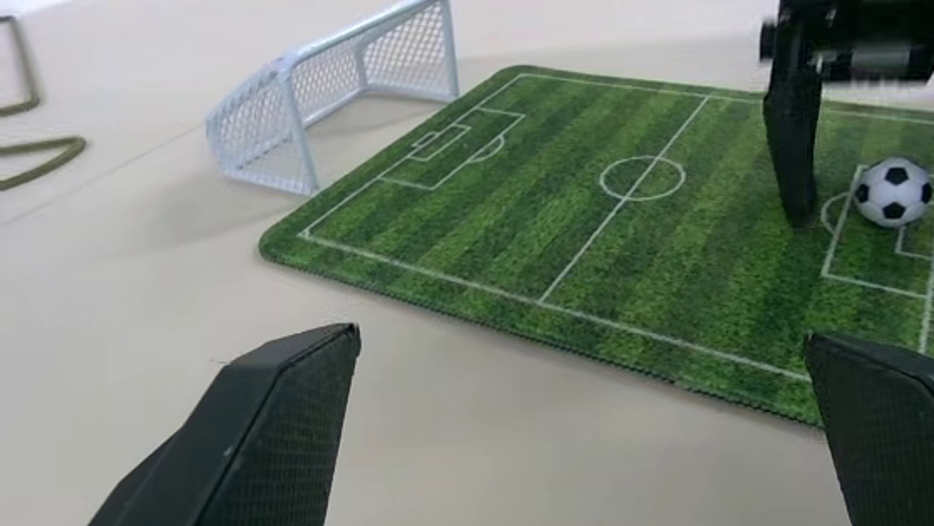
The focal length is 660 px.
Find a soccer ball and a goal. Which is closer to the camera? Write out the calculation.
Soccer ball: pixel (894, 191), depth: about 21.5 cm
Goal: pixel (243, 128), depth: about 29.5 cm
Depths: 21.5 < 29.5
Answer: soccer ball
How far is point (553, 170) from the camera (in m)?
0.276
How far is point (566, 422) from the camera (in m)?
0.171
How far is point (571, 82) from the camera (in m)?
0.350
